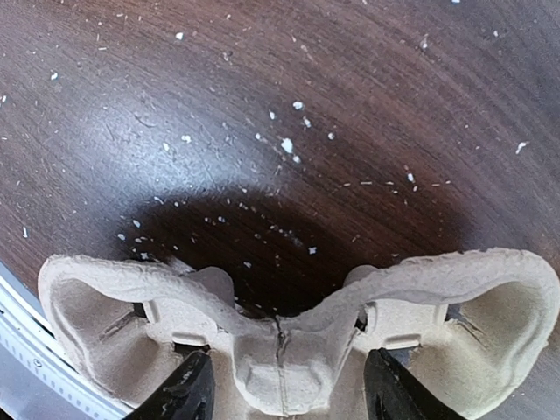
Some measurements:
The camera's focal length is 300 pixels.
the point at <288, 250> vs the point at <433, 299> nearer: the point at <433, 299>
viewer distance to the point at <206, 274>: 0.12 m
depth at the point at <432, 194>: 0.11 m
the point at <469, 220> depth: 0.11 m
the point at <514, 126> distance to camera: 0.10 m
the point at <442, 90> distance from lens: 0.10 m
